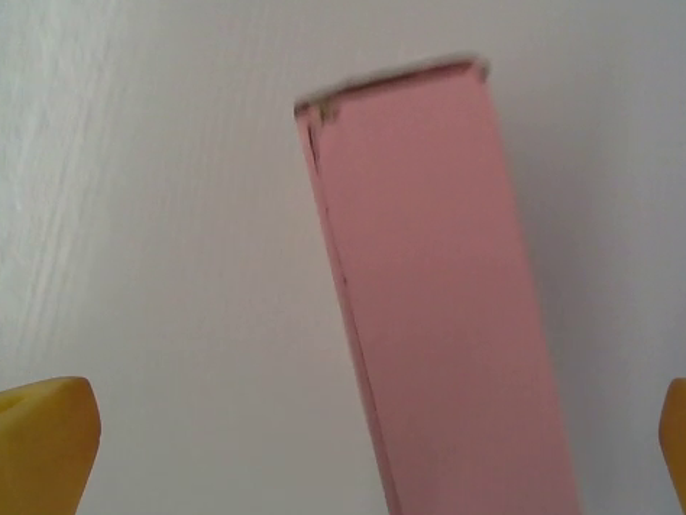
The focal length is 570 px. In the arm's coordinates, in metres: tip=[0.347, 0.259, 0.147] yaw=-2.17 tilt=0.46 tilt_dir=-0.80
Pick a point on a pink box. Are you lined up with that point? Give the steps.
Pink box: at (436, 304)
Where the gripper would land: (375, 360)
Error right in the picture ~ 0.013 m
Error up in the picture ~ 0.011 m
Picture right, in the arm's axes = (cos(yaw), sin(yaw)) = (cos(-2.17), sin(-2.17)) = (-0.564, -0.826)
Picture up, in the arm's axes = (-sin(yaw), cos(yaw)) = (0.826, -0.564)
Move = error right * picture right + error up * picture up = 0.013 * (-0.564, -0.826) + 0.011 * (0.826, -0.564) = (0.002, -0.017) m
Target = tip + move = (0.347, 0.259) + (0.002, -0.017) = (0.349, 0.242) m
Length of the move = sqrt(0.002**2 + (-0.017)**2) = 0.017 m
Lined up (within 0.02 m)? 0.017 < 0.02, so yes
